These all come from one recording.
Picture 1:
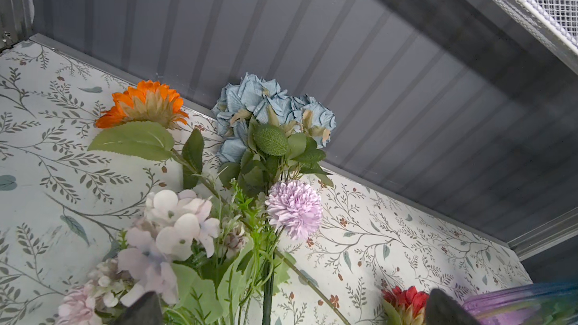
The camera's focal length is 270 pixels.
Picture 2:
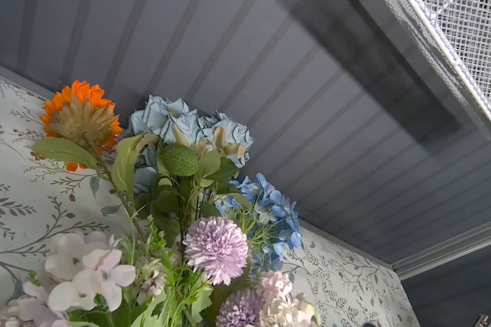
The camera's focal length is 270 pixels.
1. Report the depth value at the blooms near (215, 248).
About 246 millimetres from the camera.
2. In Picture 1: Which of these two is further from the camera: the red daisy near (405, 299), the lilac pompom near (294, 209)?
My answer is the red daisy.
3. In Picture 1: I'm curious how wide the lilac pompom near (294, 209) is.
Just about 53 millimetres.
